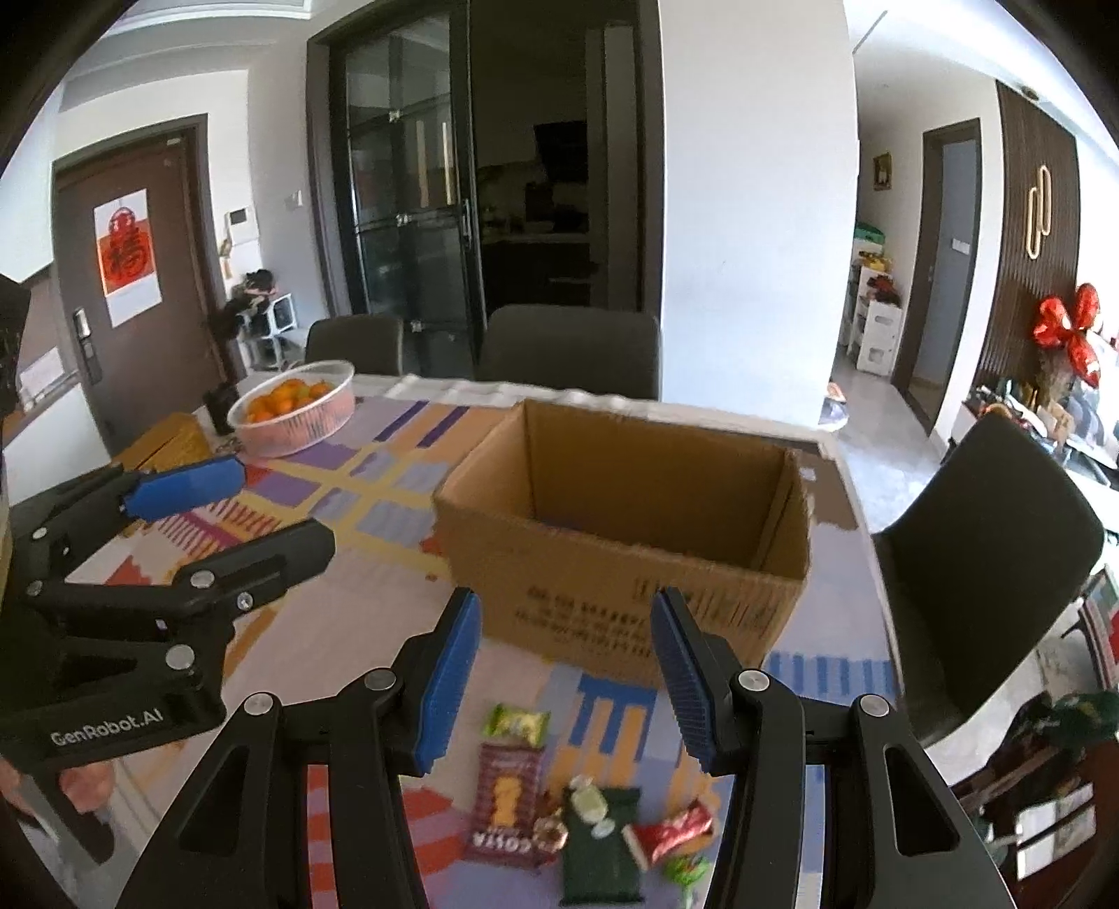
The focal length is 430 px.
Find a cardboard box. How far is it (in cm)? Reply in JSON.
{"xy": [573, 512], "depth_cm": 41.8}
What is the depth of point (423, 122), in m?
1.196
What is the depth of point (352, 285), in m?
1.732
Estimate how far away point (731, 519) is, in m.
0.352
